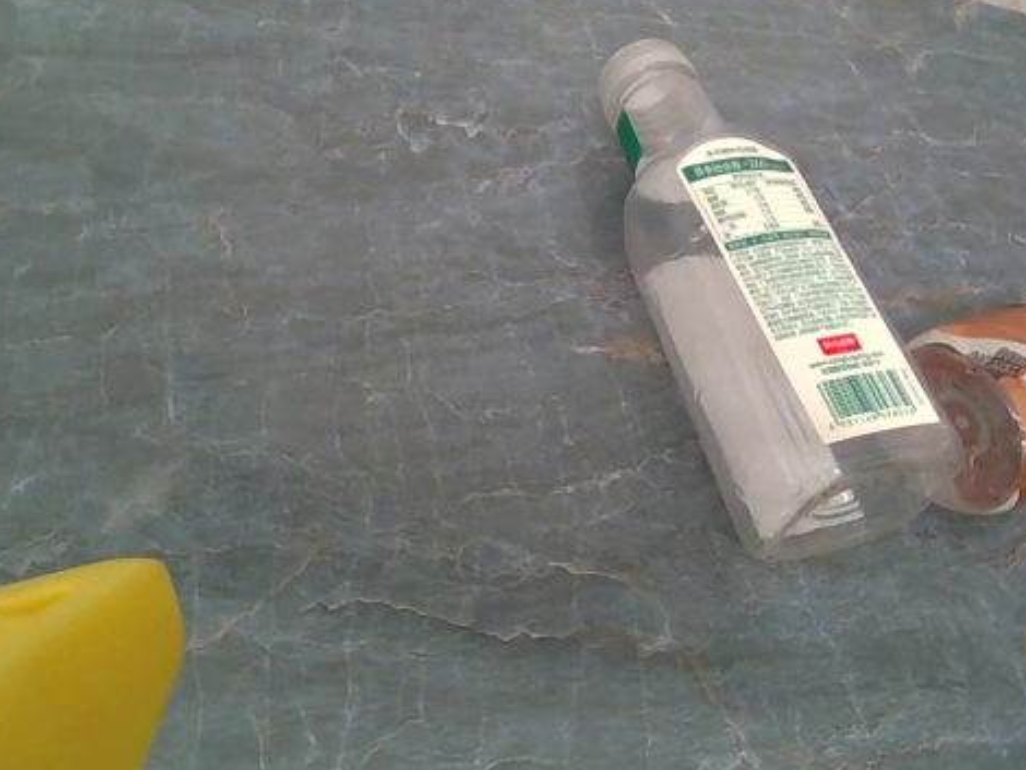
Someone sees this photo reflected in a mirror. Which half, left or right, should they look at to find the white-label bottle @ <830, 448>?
Left
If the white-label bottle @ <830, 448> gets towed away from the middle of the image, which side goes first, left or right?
Right
